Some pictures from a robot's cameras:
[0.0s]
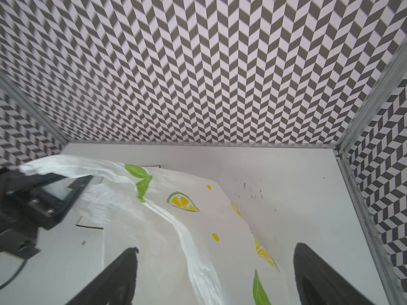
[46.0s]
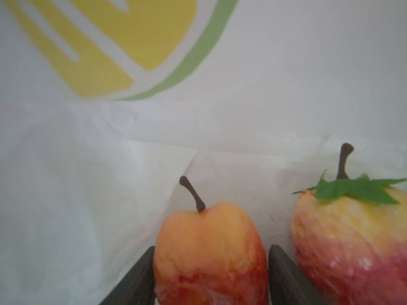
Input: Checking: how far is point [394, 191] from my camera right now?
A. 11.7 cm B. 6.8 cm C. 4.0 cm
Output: B
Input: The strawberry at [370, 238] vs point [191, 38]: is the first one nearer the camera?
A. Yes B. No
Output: A
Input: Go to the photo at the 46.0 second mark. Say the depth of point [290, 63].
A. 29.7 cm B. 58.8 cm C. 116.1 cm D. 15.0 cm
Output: D
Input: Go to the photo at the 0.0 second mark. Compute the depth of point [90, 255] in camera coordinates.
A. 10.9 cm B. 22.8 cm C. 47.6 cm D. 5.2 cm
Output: C
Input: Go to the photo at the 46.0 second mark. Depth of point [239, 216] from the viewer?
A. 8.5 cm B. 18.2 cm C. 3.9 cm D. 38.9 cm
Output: A
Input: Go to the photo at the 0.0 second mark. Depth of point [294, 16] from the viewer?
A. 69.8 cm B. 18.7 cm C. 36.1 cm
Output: C
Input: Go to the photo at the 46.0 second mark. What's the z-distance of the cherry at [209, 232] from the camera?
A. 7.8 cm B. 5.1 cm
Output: A
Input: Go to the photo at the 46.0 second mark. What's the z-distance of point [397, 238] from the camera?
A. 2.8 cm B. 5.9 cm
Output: B
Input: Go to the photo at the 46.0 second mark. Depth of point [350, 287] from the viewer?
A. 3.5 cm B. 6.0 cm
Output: B
